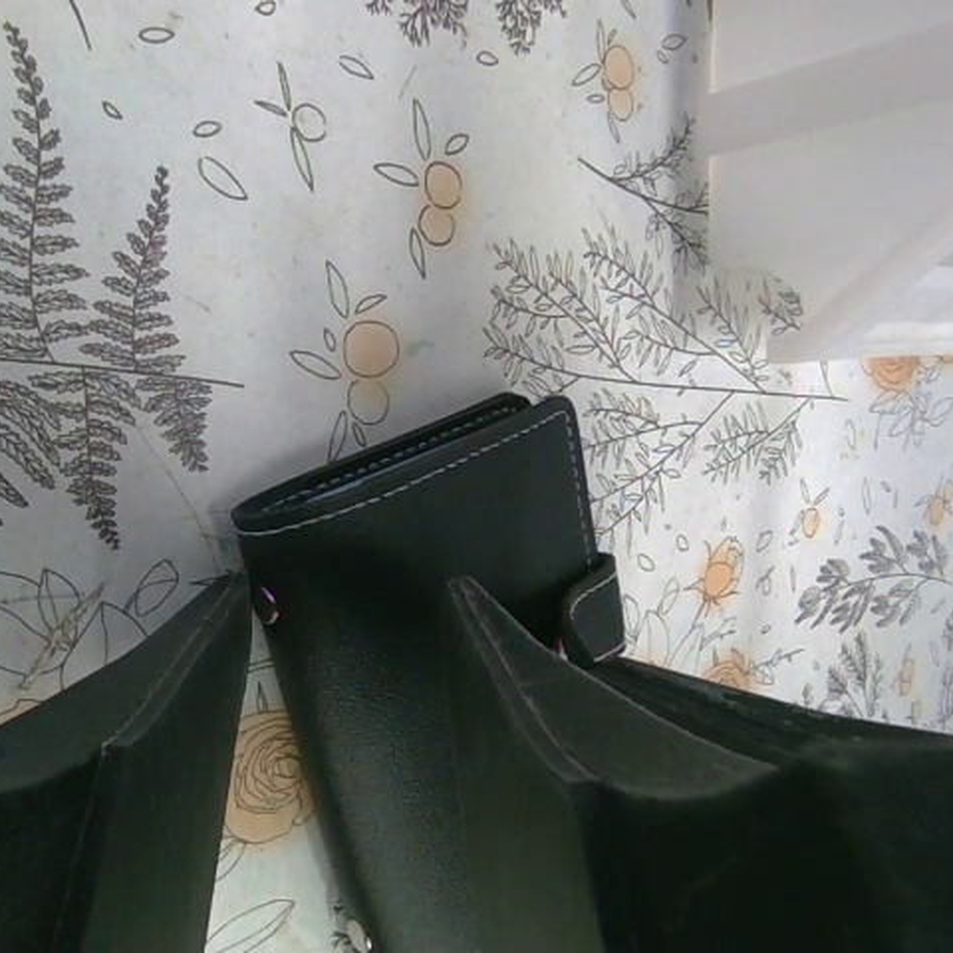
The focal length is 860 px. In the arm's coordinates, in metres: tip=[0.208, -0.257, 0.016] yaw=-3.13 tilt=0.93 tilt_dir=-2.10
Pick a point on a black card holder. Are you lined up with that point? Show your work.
Black card holder: at (427, 527)
Going straight down, the gripper lands at: (347, 593)
Error right in the image ~ 0.014 m
Error up in the image ~ 0.012 m
Image right, in the arm's axes = (cos(yaw), sin(yaw)) = (cos(-3.13), sin(-3.13)) = (-1.000, -0.012)
Image up, in the arm's axes = (-sin(yaw), cos(yaw)) = (0.012, -1.000)
Move = error right * image right + error up * image up = 0.014 * (-1.000, -0.012) + 0.012 * (0.012, -1.000) = (-0.014, -0.012) m
Target = tip + move = (0.208, -0.257) + (-0.014, -0.012) = (0.194, -0.269) m
Length of the move = sqrt((-0.014)**2 + (-0.012)**2) = 0.018 m
Lined up (within 0.02 m)? 0.018 < 0.02, so yes
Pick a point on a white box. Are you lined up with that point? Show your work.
White box: at (904, 179)
Going straight down, the gripper lands at: (347, 593)
Error right in the image ~ 0.108 m
Error up in the image ~ 0.078 m
Image right, in the arm's axes = (cos(yaw), sin(yaw)) = (cos(-3.13), sin(-3.13)) = (-1.000, -0.012)
Image up, in the arm's axes = (-sin(yaw), cos(yaw)) = (0.012, -1.000)
Move = error right * image right + error up * image up = 0.108 * (-1.000, -0.012) + 0.078 * (0.012, -1.000) = (-0.107, -0.079) m
Target = tip + move = (0.208, -0.257) + (-0.107, -0.079) = (0.101, -0.336) m
Length of the move = sqrt((-0.107)**2 + (-0.079)**2) = 0.133 m
Lined up (within 0.02 m)? 0.133 >= 0.02, so no
